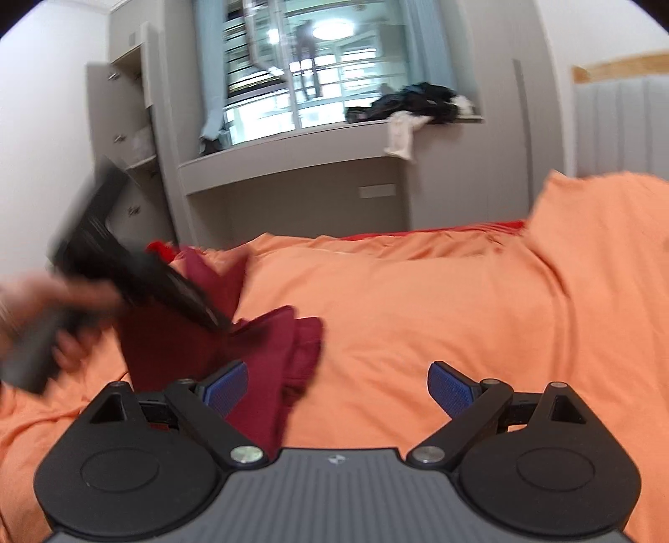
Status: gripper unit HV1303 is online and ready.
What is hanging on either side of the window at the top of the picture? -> Light blue-grey curtains hang there.
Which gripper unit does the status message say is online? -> HV1303
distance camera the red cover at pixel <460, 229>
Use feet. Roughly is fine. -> 4
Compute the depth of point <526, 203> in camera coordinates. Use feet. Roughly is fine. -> 5
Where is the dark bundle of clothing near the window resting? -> On the window ledge
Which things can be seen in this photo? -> In view are a bed with an orange cover, a maroon cloth, a window with curtains, dark clothing, a cabinet, a hand holding a black device, and a gripper.
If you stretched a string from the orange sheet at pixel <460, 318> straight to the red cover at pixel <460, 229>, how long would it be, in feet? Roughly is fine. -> 3
